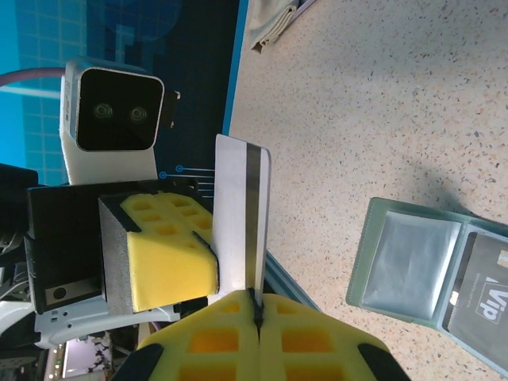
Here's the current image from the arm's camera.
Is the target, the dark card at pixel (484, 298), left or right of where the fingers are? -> right
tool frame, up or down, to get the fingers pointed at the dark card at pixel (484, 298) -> down
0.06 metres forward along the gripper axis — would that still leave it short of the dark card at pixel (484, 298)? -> yes
